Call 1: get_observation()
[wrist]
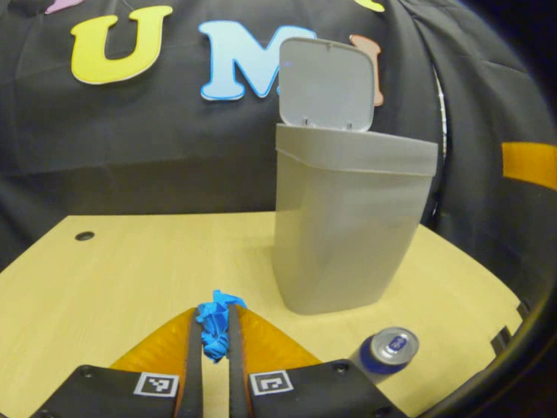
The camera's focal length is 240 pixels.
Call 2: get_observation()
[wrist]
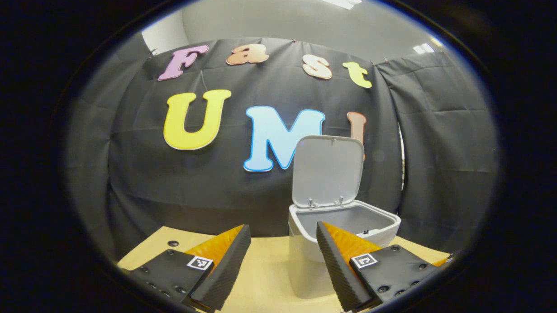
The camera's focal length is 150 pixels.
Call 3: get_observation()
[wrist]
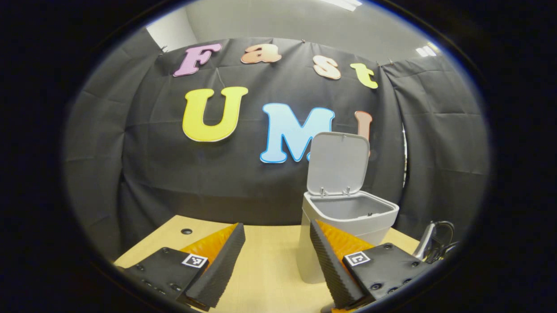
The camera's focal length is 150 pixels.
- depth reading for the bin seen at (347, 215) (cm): 42.7
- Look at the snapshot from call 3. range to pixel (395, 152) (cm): 80.8
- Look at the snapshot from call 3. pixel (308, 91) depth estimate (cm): 70.9
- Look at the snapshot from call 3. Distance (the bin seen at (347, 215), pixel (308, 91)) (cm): 71.2
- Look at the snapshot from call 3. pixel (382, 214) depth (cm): 21.1
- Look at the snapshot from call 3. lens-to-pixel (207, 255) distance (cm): 6.7
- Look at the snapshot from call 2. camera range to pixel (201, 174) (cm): 58.3
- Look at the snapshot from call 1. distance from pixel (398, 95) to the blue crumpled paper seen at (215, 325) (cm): 85.3
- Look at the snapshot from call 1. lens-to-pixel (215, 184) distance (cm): 71.9
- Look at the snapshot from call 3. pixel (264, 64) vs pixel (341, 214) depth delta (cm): 25.1
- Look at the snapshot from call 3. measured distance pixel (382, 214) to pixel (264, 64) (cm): 93.0
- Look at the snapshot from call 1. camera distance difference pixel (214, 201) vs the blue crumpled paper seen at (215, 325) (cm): 63.2
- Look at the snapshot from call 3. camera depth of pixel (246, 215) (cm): 68.0
